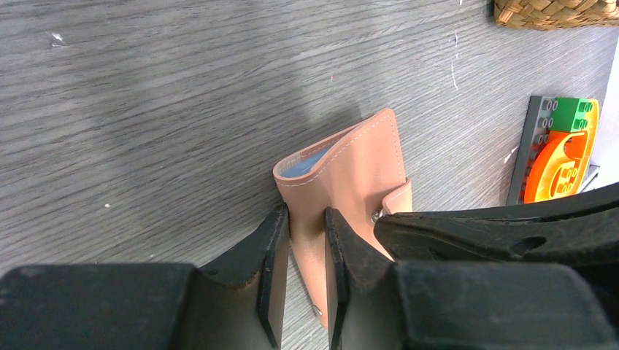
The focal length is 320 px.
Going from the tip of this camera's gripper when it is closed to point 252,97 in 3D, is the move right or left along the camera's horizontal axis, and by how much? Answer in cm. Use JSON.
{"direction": "left", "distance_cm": 2.0}

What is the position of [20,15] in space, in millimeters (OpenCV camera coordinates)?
(-78, -43, 84)

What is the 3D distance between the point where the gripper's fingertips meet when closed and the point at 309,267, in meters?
0.032

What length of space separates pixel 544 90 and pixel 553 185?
0.309ft

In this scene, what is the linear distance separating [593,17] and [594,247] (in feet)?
0.678

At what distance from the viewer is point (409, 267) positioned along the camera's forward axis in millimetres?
34

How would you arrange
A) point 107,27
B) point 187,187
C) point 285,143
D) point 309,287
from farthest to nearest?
point 309,287 → point 285,143 → point 187,187 → point 107,27

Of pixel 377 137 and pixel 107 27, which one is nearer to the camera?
pixel 107 27

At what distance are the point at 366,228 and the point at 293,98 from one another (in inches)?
3.04

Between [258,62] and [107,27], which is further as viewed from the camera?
[258,62]

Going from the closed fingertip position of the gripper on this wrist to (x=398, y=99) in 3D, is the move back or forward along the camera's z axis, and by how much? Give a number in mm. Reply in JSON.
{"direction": "forward", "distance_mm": 33}

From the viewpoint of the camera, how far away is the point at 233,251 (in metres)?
0.091

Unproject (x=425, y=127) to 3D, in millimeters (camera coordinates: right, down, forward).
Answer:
(75, -32, 205)

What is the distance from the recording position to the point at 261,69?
12.9cm

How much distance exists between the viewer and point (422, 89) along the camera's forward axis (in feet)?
0.636

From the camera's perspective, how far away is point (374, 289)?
0.139 feet

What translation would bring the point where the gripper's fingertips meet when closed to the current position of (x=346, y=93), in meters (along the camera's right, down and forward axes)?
(0.022, -0.060, 0.009)

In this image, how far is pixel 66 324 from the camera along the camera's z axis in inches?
1.18

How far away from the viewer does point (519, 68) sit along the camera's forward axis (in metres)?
0.266

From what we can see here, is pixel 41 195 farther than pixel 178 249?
No

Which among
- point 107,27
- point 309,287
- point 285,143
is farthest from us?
point 309,287

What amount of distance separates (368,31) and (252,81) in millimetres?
69

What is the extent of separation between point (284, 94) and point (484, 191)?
0.747ft

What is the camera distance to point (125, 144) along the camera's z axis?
106 mm

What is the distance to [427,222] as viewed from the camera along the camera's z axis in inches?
5.01

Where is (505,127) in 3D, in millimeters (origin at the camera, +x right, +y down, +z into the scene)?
(174, -43, 277)

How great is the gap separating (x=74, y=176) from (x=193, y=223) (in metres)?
0.044
